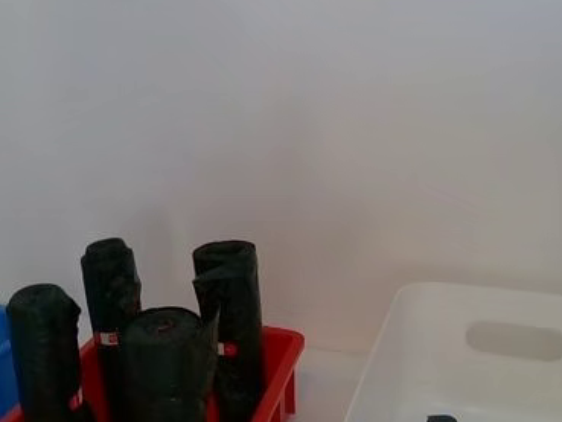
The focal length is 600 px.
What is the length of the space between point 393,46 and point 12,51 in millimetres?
380

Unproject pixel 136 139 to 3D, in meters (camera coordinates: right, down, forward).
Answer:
(-0.145, -0.071, 0.610)

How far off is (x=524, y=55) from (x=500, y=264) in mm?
181

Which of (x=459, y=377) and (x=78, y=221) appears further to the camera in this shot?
(x=78, y=221)

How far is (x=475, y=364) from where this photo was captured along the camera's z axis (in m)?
0.497

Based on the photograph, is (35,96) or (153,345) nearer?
(153,345)

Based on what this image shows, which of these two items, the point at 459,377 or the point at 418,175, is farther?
the point at 418,175

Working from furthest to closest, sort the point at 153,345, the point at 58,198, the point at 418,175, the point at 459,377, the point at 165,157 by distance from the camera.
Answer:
the point at 58,198
the point at 165,157
the point at 418,175
the point at 459,377
the point at 153,345

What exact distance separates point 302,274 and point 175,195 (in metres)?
0.152

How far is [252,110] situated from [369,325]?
0.240 metres

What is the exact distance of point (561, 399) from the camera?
477 mm

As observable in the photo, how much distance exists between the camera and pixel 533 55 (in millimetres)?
482

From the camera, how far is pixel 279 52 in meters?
0.542

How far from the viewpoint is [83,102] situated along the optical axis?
0.614 meters

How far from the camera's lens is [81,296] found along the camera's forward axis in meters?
0.689

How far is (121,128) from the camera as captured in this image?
24.04 inches

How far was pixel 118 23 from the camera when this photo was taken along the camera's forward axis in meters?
0.578

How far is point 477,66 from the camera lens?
496 millimetres

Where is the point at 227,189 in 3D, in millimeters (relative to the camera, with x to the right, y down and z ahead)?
(-53, -20, 598)

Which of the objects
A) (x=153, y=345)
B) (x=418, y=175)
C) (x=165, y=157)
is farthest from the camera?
(x=165, y=157)

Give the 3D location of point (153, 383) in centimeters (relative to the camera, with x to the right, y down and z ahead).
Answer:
(-7.0, 9.5, 32.5)

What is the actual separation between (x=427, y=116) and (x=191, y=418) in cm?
32.4

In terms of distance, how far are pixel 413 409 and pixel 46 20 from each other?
1.644 ft
